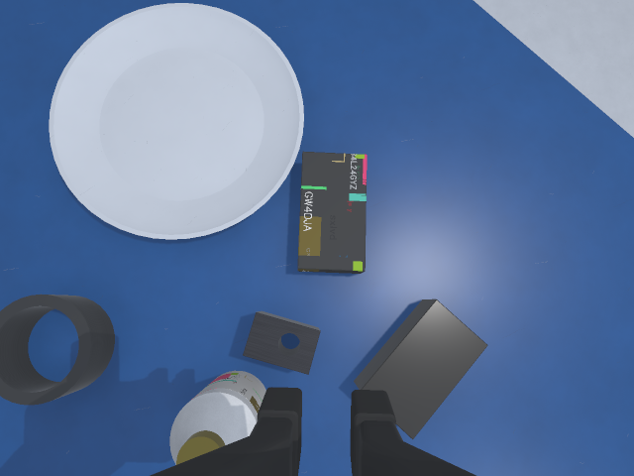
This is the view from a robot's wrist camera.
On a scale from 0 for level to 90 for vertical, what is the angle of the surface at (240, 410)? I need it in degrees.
56
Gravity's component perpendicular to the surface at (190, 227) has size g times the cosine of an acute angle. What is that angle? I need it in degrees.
25
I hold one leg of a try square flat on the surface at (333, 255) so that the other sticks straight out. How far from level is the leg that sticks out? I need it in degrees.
90
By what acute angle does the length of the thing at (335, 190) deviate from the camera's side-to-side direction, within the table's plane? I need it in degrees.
88
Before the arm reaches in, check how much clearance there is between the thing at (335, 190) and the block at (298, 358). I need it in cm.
5
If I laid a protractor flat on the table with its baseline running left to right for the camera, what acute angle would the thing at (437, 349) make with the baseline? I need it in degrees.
48
